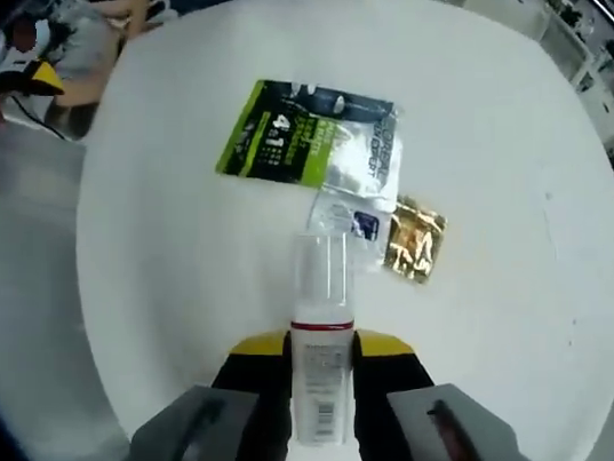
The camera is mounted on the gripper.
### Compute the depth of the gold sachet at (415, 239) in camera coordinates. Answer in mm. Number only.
190

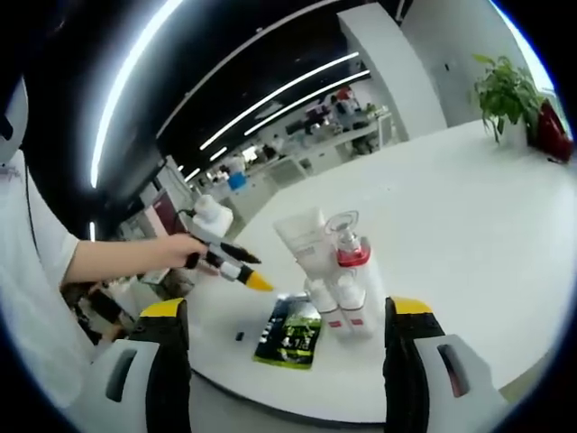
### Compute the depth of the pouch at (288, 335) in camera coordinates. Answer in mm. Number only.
281

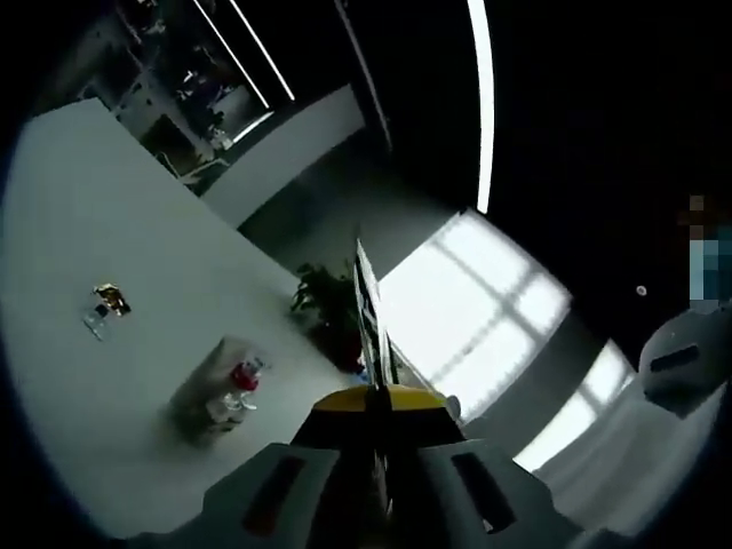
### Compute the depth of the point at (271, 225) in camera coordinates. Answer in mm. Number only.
3403

